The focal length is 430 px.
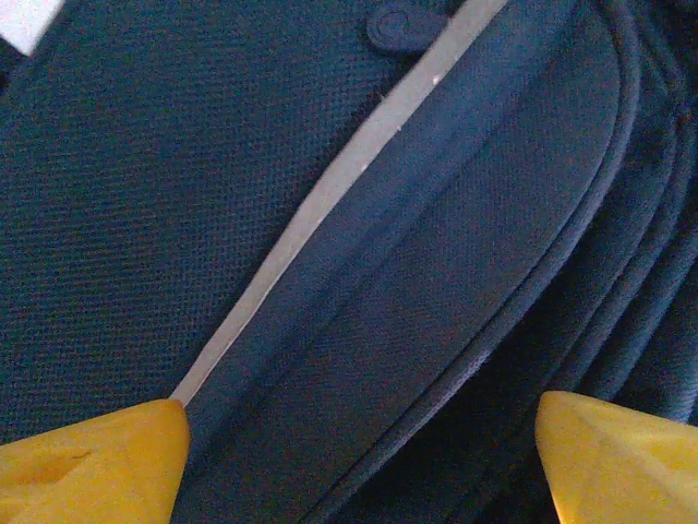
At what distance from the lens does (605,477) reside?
0.069 metres

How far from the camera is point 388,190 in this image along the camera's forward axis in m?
0.103

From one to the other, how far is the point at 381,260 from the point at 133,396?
3.17 inches

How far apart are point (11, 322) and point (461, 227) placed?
0.441 feet

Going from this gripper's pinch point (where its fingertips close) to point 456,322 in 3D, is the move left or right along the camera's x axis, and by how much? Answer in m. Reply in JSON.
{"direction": "right", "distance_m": 0.023}

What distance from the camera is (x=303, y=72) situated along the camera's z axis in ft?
0.371

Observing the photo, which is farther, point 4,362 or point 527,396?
point 4,362

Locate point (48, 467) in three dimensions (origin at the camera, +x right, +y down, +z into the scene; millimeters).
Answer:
(-52, 35, 73)

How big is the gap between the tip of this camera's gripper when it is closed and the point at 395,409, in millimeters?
12

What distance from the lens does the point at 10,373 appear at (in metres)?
0.126

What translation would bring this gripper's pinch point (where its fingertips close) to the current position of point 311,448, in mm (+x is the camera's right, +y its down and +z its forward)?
(-12, 12, 12)

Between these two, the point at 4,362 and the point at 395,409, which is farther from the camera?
the point at 4,362

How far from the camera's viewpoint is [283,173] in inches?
4.48

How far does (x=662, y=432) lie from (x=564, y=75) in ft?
0.271

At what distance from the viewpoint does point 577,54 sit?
0.104m

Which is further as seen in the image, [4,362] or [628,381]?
[4,362]

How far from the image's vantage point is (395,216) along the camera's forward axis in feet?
0.350

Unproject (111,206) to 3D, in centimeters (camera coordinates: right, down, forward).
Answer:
(-7.1, -1.7, 12.5)

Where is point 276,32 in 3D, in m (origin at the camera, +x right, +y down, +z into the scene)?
(-0.021, -0.063, 0.116)

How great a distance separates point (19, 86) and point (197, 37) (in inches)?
2.34

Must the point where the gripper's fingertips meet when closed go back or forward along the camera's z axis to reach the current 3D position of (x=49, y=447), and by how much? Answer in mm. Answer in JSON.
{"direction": "back", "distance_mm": 22}

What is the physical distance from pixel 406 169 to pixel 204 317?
0.067 meters

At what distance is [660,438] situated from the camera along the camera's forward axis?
0.231 ft

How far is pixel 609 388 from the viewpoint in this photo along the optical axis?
10.0 cm

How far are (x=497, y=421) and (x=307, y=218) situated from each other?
0.226ft
